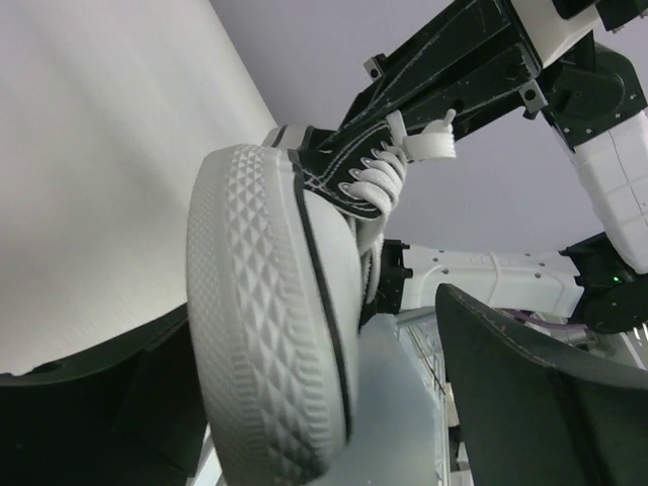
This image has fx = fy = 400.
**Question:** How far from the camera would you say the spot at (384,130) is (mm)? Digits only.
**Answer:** 221

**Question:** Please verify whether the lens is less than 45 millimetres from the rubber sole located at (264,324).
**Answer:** no

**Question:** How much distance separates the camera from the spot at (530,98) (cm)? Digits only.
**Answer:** 23.0

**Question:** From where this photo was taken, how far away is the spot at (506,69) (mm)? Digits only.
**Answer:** 211

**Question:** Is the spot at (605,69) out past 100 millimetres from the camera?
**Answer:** yes

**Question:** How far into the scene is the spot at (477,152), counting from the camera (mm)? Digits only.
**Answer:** 683

